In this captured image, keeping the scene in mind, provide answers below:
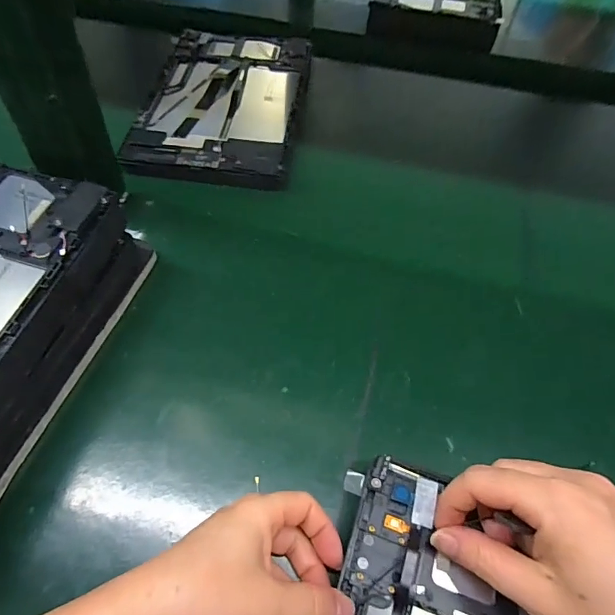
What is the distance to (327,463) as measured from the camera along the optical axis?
24.7 centimetres

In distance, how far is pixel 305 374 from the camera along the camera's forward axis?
279 millimetres

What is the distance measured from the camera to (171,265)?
0.323m

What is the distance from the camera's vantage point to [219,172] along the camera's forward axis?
377mm

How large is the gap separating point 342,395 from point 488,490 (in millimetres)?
106

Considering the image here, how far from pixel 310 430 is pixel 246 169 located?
23.6 cm

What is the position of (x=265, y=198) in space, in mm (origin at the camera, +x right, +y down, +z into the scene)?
(-38, -91, 370)

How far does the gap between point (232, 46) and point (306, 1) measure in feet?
1.386

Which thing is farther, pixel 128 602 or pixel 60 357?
pixel 60 357

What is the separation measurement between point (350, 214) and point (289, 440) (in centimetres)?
20.5

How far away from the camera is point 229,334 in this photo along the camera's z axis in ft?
0.963

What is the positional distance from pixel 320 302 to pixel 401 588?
0.588ft

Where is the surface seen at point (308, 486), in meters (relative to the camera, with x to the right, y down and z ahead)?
(-0.001, 0.101, 0.238)

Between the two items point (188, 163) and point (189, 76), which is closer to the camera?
point (188, 163)

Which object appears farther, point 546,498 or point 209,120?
point 209,120

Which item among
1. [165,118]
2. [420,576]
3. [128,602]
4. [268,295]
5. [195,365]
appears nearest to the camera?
[128,602]

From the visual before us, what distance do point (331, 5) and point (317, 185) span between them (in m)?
0.636

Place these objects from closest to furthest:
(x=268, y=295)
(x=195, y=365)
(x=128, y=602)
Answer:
(x=128, y=602), (x=195, y=365), (x=268, y=295)

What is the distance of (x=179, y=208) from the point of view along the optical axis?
35.5 centimetres

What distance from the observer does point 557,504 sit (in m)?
0.167

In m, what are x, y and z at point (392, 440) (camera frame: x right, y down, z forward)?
(0.049, 0.080, 0.258)

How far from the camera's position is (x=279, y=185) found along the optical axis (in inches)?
14.81

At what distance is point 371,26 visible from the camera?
1.888ft
